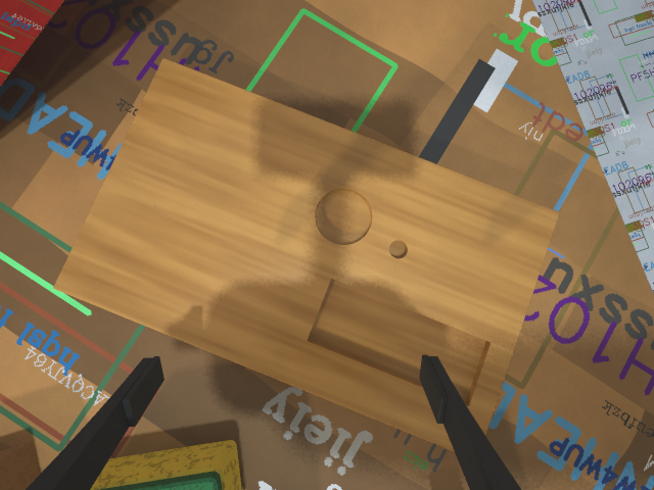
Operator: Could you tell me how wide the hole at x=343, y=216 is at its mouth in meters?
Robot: 0.028 m
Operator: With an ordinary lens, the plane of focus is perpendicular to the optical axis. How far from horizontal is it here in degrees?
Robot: 5 deg
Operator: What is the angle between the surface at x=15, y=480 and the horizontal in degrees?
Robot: 90 deg
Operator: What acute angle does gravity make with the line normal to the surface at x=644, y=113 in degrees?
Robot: 0 deg
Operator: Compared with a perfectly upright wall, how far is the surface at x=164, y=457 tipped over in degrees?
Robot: 0 deg
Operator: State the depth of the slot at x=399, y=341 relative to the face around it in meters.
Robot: 0.004 m
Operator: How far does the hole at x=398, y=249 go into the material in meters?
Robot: 0.005 m
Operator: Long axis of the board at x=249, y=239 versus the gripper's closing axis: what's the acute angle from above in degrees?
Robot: 22 deg
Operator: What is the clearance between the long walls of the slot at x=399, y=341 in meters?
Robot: 0.032 m
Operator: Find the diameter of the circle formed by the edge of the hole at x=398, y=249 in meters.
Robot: 0.009 m
